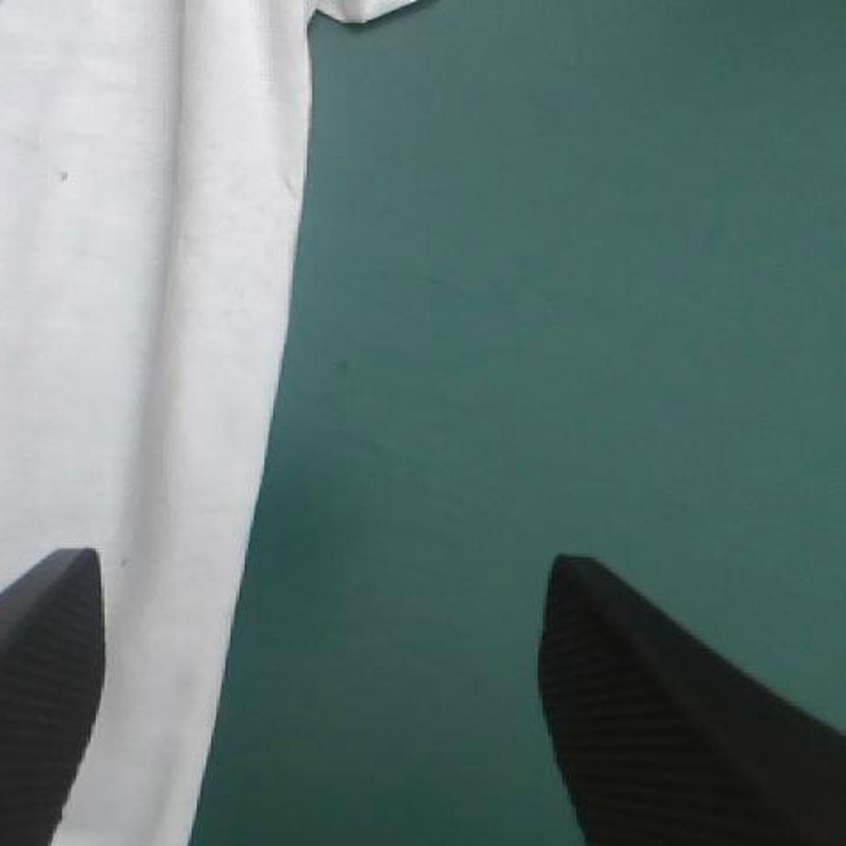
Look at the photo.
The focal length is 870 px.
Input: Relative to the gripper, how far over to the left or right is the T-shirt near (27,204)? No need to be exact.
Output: Left by 8 centimetres
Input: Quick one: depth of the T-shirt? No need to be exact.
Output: 25 centimetres
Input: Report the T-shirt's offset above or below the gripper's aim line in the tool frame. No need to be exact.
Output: Up by 3 centimetres
